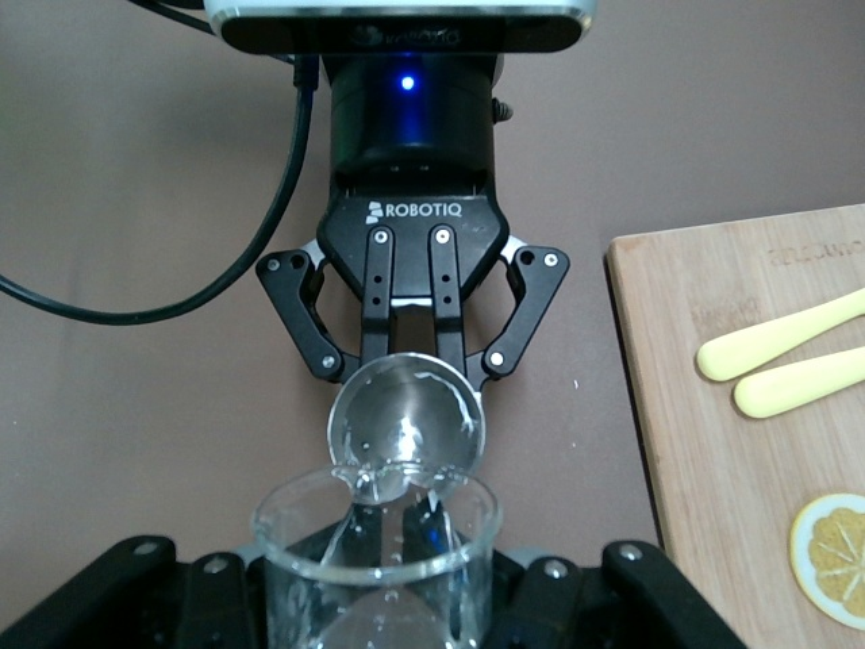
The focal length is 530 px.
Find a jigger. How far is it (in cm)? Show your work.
Position in the image: (407, 426)
Opposite edges: (331, 410), (483, 412)
Apparent size = sqrt((483 - 331)**2 + (412 - 410)**2) = 152 px
Physical size ~ 5.2 cm
Depth = focal length * physical size / apparent size = 530 * 5.2 / 152 = 18.1 cm
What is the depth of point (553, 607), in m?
0.098
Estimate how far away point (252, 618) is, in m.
0.088
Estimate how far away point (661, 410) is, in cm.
27.6
